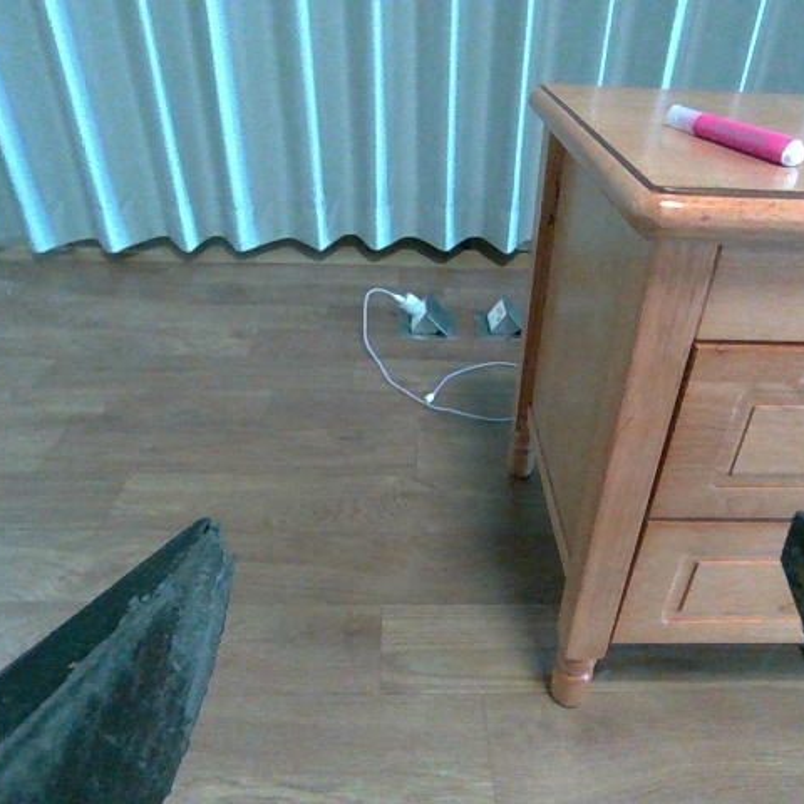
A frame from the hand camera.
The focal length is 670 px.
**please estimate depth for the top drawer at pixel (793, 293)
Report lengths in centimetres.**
Approx. 39.8 cm

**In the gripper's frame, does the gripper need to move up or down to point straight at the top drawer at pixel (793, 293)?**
Down

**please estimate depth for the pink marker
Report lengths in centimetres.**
Approx. 42.2 cm

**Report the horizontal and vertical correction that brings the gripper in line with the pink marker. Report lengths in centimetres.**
20.2 cm to the right, 0.6 cm up

